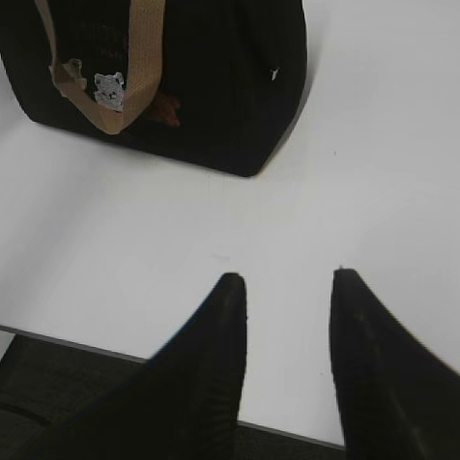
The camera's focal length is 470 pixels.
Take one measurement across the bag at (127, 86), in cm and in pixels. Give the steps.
Actual size ≈ 27.8 cm
Endpoints: (12, 86), (303, 86)
Size in the image = 303 − 12 = 291 px
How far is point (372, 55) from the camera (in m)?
0.509
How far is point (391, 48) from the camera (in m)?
0.513
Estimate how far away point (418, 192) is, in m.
0.404
